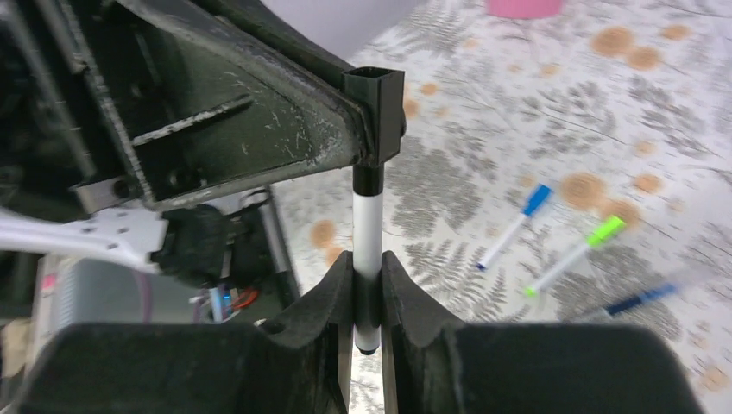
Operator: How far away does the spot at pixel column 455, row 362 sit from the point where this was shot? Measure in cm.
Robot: About 3.6cm.
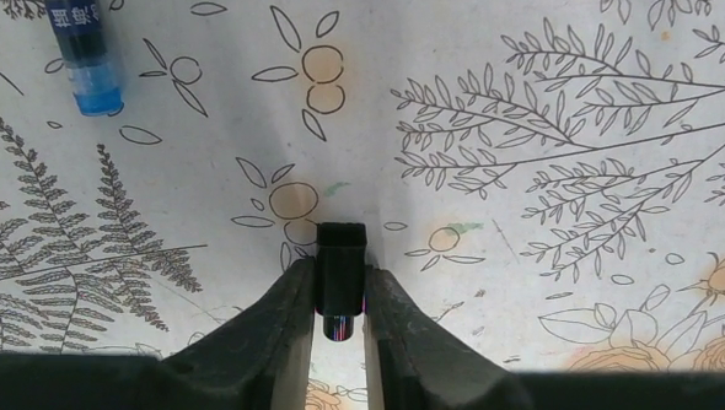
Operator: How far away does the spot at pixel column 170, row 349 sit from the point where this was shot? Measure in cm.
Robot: About 16.2cm.
